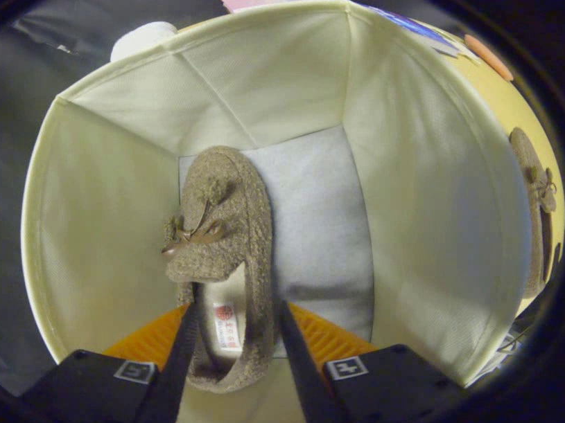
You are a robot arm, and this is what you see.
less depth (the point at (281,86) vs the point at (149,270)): point at (281,86)
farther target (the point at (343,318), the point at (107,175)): point at (343,318)
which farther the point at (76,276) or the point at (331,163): point at (331,163)
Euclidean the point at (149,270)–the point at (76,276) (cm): 7.2
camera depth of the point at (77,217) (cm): 9.8
